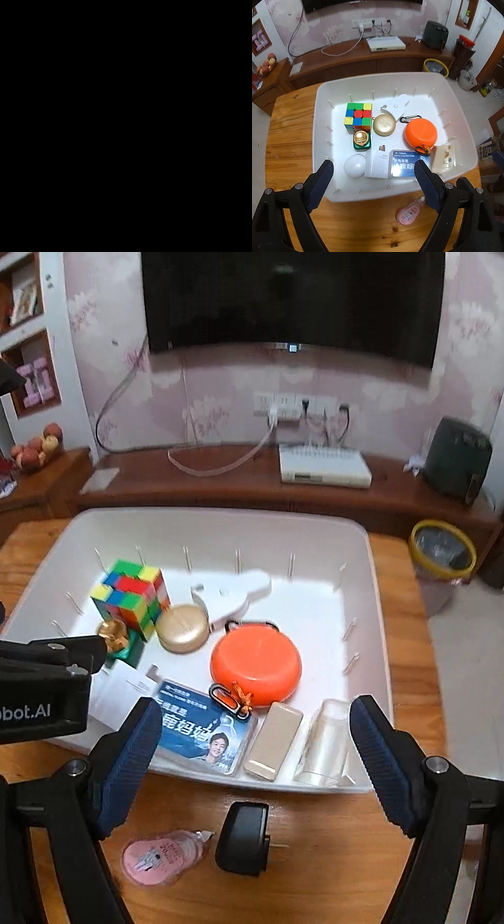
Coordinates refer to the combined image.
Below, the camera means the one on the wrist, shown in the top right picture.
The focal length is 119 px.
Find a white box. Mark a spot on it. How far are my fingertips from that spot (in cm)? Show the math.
Where the fingertips would meet: at (372, 160), depth ≈ 13.1 cm
White box: at (377, 164), depth ≈ 22.5 cm
Forward = object depth - fingertip depth = 22.5 - 13.1 = 9.4 cm
Right of the fingertips ≈ 0.9 cm
Down from the fingertips ≈ 3.4 cm
Straight-line distance = √(forward² + right² + down²) = √(9.4² + 0.9² + 3.4²) = 10.0 cm
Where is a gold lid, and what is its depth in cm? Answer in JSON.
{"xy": [362, 140], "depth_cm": 23.4}
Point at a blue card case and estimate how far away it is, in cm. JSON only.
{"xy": [403, 164], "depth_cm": 22.0}
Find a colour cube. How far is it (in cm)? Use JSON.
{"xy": [359, 116], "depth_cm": 23.9}
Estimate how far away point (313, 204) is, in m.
0.07
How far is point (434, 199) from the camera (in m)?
0.07
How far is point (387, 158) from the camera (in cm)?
23.3
